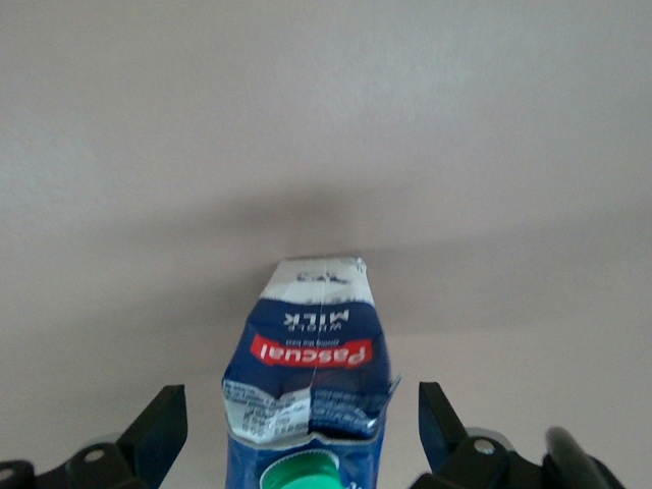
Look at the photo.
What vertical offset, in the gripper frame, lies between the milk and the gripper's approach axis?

Go 0.011 metres up.

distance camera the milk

The milk sits about 0.156 metres away.

